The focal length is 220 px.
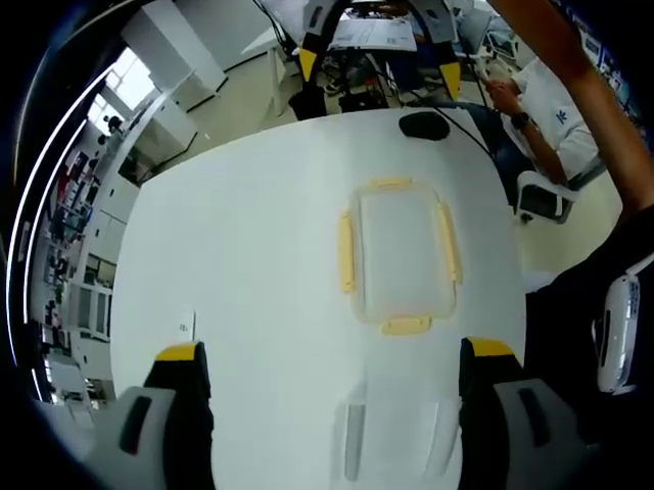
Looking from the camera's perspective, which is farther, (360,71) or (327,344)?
(360,71)

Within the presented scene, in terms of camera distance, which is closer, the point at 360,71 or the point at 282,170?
the point at 282,170

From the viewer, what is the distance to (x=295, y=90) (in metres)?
1.81

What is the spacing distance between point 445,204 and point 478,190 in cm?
7.2

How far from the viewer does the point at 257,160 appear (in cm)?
43.0

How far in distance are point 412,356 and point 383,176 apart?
0.900 feet

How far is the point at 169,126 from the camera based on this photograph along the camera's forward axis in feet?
5.45

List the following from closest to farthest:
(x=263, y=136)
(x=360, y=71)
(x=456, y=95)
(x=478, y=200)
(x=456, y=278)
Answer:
(x=456, y=95)
(x=456, y=278)
(x=478, y=200)
(x=263, y=136)
(x=360, y=71)

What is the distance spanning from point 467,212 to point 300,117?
1.37 metres

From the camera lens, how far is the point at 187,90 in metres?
2.24

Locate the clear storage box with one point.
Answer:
(399,255)

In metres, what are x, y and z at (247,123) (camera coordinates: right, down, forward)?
(-0.840, -1.211, 1.775)

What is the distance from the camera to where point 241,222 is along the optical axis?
1.245 ft

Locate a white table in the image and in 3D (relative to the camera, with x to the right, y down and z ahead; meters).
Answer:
(235, 245), at (-0.176, 0.001, 0.366)

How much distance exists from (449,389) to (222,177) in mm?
596

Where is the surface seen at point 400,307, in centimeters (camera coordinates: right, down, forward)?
(8.8, 8.1, 26.2)

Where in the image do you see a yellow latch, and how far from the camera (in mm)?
(346,251), 303 mm

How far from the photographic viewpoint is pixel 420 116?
33.4cm

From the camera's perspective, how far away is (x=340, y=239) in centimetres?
31.3

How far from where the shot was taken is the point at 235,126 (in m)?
1.83
